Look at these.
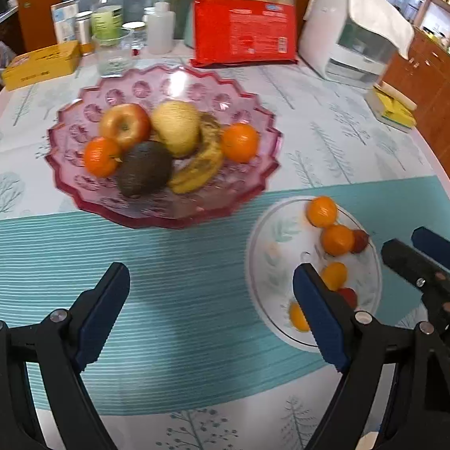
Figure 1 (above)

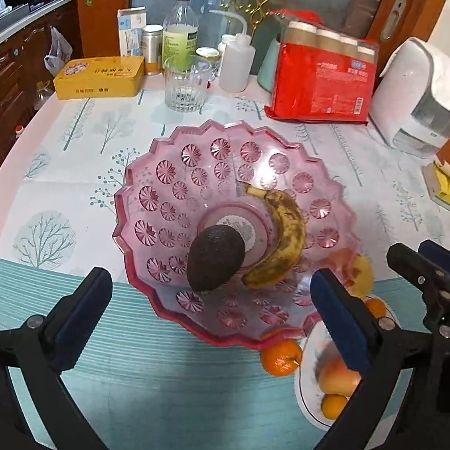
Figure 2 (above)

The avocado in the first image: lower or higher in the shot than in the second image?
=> higher
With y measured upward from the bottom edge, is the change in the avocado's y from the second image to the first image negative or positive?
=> positive
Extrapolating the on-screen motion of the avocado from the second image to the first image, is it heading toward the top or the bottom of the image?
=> the top
